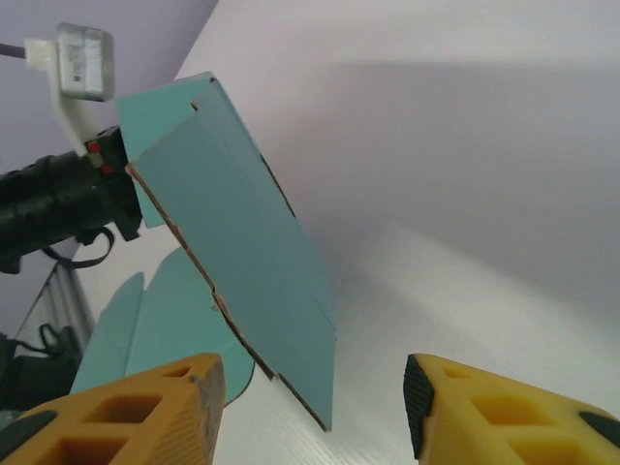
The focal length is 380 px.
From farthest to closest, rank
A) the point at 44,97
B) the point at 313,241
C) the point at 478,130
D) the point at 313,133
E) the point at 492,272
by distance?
the point at 44,97 > the point at 313,133 > the point at 313,241 > the point at 478,130 > the point at 492,272

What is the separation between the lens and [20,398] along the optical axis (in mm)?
431

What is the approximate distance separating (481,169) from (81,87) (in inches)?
10.26

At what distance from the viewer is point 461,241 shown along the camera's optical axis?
22.7cm

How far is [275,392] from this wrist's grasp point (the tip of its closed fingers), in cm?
20.4

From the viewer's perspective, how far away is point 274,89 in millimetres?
437

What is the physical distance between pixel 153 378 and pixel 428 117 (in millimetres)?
258

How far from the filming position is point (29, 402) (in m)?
0.437

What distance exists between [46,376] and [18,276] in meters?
0.285

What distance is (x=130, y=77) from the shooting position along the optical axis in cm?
67.4

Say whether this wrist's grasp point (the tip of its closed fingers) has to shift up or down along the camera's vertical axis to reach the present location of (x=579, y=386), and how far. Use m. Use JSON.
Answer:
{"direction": "down", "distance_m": 0.033}

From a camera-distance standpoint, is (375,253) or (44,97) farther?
(44,97)

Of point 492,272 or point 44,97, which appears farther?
point 44,97

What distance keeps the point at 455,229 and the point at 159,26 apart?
2.226ft

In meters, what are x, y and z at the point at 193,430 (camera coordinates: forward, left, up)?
(0.074, 0.024, -0.039)

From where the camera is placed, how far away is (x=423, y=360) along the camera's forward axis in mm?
85

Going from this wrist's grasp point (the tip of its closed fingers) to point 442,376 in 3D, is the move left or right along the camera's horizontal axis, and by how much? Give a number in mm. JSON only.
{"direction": "right", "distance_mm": 26}

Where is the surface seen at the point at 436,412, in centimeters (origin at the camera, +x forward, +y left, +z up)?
(7.2, -2.4, -3.4)

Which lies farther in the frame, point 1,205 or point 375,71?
point 375,71

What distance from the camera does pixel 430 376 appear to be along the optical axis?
78 millimetres

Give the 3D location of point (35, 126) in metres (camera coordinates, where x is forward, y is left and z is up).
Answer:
(0.616, 0.455, 0.174)

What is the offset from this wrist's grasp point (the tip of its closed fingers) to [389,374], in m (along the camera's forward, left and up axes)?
(0.133, -0.046, -0.050)

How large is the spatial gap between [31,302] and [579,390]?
0.809 metres

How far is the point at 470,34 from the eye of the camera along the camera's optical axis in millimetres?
279

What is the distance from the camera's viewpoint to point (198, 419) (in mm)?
77

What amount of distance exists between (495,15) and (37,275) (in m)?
0.775

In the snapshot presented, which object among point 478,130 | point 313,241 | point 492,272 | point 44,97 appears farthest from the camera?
point 44,97
